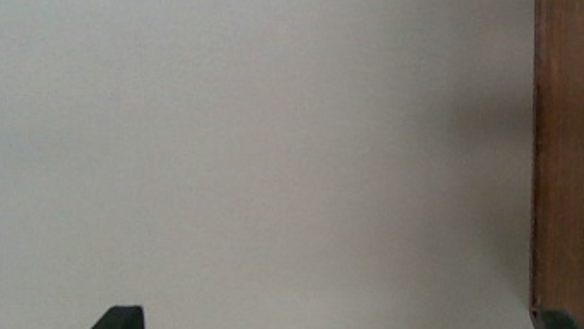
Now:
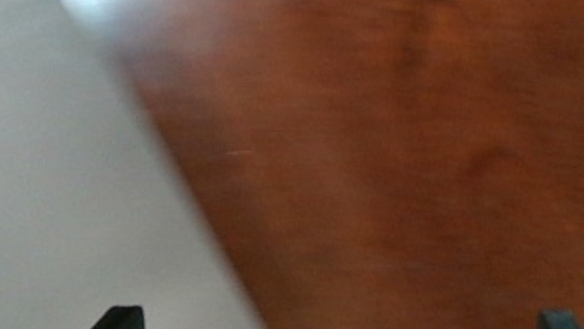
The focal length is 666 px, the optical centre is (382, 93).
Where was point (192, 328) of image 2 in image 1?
[368, 315]
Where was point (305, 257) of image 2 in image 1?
out of view
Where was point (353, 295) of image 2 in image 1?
out of view
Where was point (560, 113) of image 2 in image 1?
out of view
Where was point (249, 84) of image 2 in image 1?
out of view
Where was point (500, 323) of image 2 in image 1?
out of view
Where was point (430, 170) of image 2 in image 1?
out of view
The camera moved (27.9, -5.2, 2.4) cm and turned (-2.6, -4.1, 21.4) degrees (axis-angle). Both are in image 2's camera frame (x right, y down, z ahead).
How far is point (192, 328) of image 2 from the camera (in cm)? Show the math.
In image 1: (368, 315)
Lens distortion: small
Corrected for the turn = (368, 315) rotated by (2.6, 4.1, -21.4) degrees = (490, 265)
Disparity in x = 490 − 192 = 298 px
Pixels from centre = 490 − 382 = 108 px
Depth = (focal length × move right − pixels from centre × move ahead) / disparity = (666 × 27.9 − 108 × 2.4) / 298 = (18581.4 − 259.2) / 298 = 18322.2 / 298 = 61.5 cm
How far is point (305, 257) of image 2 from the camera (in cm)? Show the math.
In image 1: out of view, so can't triangulate
Depth ≈ 36.1 cm
